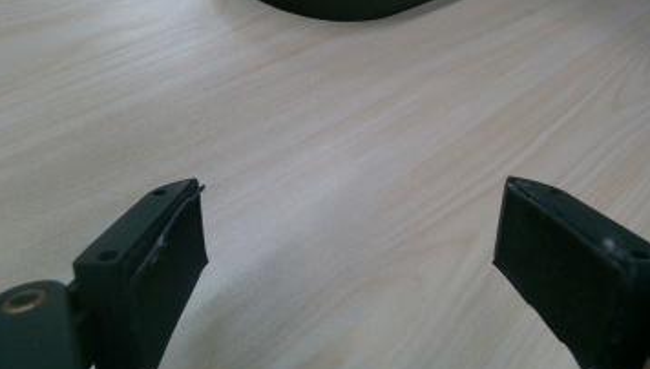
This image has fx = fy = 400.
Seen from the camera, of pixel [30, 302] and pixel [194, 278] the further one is pixel [194, 278].
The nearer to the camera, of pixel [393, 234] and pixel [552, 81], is pixel [393, 234].
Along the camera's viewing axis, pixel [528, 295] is 8.8 cm out.
